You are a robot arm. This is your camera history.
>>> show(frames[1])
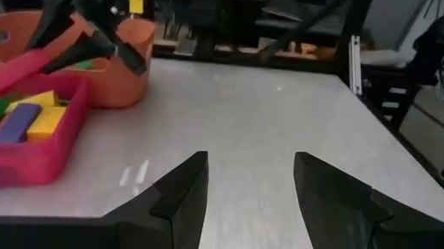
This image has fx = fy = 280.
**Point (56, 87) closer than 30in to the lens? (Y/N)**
Y

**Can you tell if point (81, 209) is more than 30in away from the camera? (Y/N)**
N

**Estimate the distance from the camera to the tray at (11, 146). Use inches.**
11.0in

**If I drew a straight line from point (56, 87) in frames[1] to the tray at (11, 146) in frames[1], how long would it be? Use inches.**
7.0in

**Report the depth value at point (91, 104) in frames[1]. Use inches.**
18.5in

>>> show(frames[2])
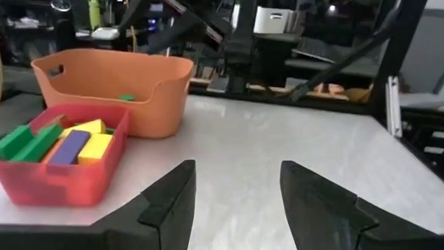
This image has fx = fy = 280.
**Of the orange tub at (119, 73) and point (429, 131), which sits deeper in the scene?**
point (429, 131)

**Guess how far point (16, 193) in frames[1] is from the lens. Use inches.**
12.3in

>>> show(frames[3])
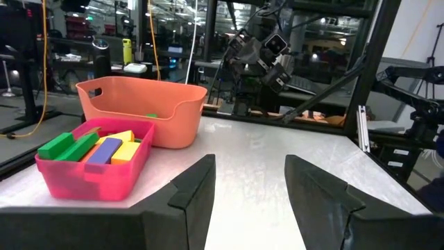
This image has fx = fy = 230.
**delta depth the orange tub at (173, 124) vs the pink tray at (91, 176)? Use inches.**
6.7in

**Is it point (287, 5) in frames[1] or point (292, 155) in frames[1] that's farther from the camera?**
point (287, 5) in frames[1]

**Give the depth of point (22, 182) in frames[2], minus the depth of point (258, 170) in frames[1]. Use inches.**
-3.8in

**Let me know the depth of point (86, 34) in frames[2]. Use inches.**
76.1in

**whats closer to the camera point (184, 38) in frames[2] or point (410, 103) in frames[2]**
point (184, 38) in frames[2]

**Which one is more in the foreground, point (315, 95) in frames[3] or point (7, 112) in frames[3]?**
point (315, 95) in frames[3]

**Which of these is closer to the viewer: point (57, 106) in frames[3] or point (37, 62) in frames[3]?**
point (37, 62) in frames[3]

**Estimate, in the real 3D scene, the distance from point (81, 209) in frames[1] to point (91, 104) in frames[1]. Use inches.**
8.6in

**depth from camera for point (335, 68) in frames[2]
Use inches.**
28.0in

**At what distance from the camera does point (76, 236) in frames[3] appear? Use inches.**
1.4in

